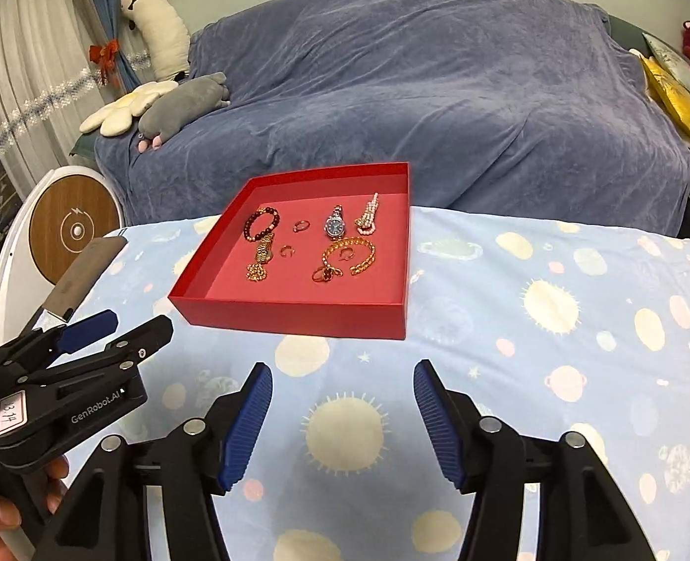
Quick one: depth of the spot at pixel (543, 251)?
About 30.1cm.
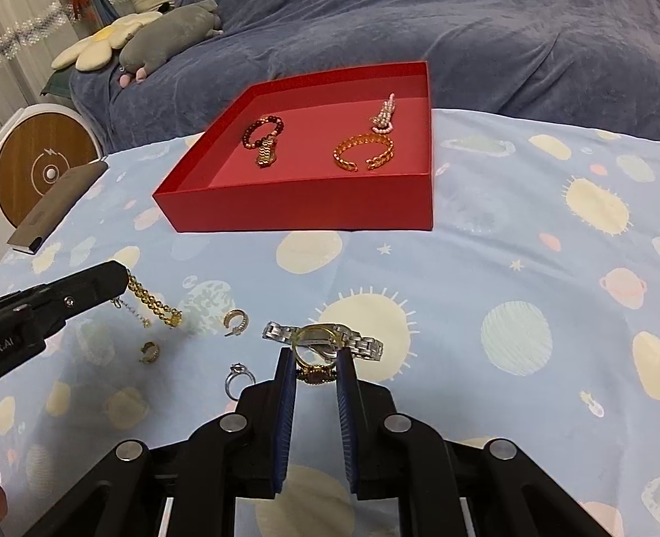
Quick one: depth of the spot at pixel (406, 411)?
About 16.8cm.
